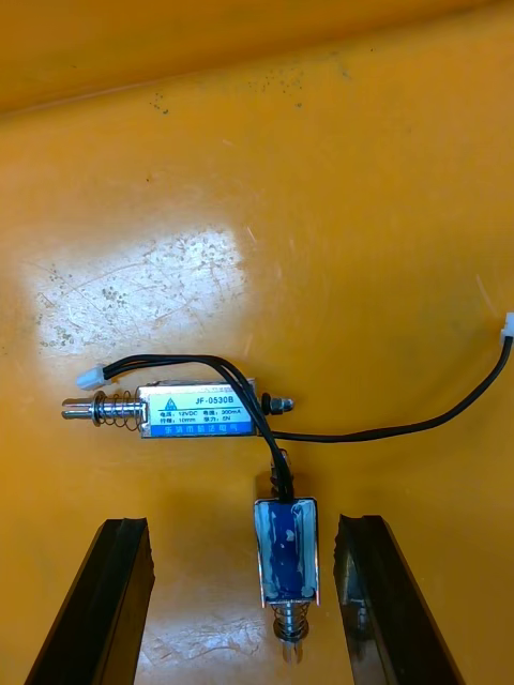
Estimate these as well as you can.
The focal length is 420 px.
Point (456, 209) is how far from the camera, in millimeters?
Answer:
116 millimetres
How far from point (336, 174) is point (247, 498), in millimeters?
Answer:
95 millimetres
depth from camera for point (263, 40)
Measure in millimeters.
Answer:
113 millimetres
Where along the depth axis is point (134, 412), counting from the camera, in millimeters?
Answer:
110 millimetres
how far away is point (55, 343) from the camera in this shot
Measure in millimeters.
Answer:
123 millimetres
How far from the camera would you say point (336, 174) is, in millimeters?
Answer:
118 millimetres
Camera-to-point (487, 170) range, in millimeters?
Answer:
115 millimetres
